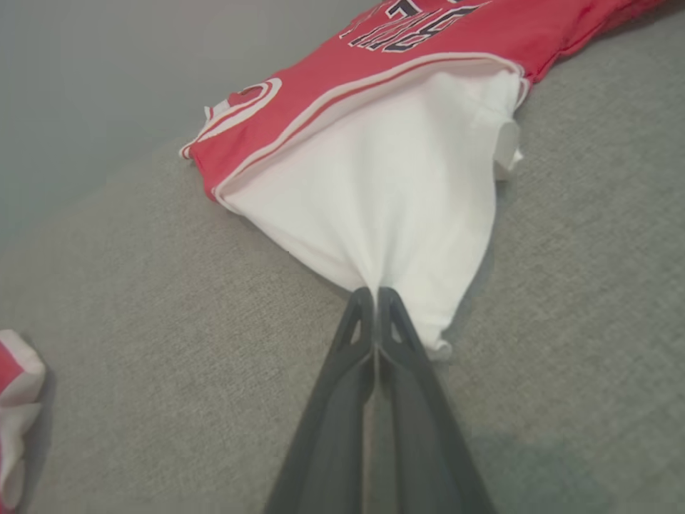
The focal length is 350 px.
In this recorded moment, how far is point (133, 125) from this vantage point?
0.496 m

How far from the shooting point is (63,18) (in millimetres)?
401

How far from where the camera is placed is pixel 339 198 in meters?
0.140

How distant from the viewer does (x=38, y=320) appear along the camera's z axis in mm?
193

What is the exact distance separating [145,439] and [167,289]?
6.5 centimetres

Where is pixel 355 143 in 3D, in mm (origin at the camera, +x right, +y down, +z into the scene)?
(6, -49, 153)

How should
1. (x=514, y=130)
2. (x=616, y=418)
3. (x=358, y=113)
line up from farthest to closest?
(x=358, y=113) > (x=514, y=130) > (x=616, y=418)

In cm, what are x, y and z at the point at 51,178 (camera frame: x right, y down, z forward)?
(-38.6, -10.4, 49.5)

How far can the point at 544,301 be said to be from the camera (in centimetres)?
10.9

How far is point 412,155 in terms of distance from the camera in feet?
0.463

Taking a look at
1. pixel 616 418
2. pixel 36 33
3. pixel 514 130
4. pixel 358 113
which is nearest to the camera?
pixel 616 418

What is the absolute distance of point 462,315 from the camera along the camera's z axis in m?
0.116

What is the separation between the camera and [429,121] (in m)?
0.147

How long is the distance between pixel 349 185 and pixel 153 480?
4.98 inches

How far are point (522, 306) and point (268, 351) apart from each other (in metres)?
0.092

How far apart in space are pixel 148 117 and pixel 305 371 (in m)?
0.502

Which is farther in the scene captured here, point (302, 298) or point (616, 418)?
point (302, 298)

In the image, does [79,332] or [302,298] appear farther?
[79,332]

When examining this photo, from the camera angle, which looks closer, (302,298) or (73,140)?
(302,298)

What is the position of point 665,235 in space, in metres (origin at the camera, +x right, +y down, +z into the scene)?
(0.111, -0.008, 0.107)

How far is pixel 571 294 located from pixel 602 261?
0.017 m

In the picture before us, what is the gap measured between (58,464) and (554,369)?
18.4cm

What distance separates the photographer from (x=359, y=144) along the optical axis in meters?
0.151
